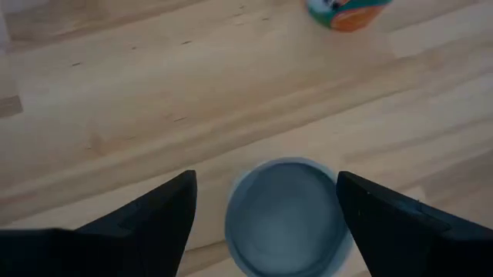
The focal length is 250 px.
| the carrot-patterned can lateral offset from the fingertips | Right by 58 millimetres. |
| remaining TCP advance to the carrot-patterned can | 98 millimetres. |
